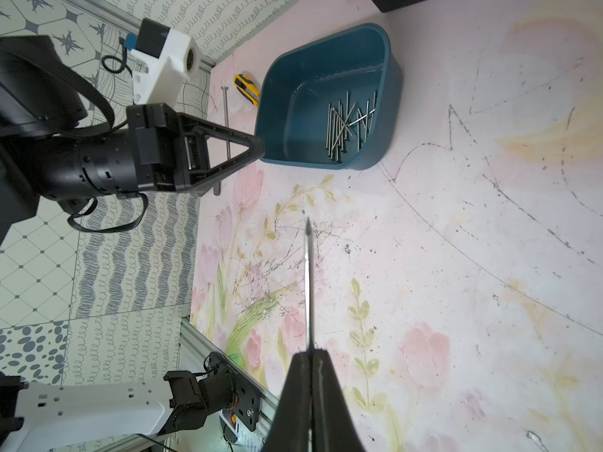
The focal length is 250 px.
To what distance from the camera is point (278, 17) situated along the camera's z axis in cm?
53.0

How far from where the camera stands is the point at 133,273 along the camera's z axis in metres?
0.690

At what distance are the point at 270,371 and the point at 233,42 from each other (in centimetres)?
75.0

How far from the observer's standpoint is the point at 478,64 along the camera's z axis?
266mm

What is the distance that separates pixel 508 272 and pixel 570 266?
0.043 meters

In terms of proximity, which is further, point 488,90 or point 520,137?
point 488,90

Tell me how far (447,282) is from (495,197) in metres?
0.096

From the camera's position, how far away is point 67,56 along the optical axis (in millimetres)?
575

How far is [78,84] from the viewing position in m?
0.215

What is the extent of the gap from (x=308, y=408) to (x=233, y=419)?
59.2 cm

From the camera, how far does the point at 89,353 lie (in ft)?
2.097

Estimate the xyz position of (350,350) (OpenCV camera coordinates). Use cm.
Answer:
(7.0, 16.4, 36.1)

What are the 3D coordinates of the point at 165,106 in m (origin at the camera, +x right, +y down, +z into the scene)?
(-0.113, -0.093, 0.212)

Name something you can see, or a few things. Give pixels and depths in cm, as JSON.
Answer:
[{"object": "little yellow knife", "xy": [247, 87], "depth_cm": 56.9}]

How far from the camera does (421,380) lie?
0.291 metres

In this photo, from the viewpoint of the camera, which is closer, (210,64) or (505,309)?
(505,309)

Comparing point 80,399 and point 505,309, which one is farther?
point 80,399

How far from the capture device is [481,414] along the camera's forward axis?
250 mm
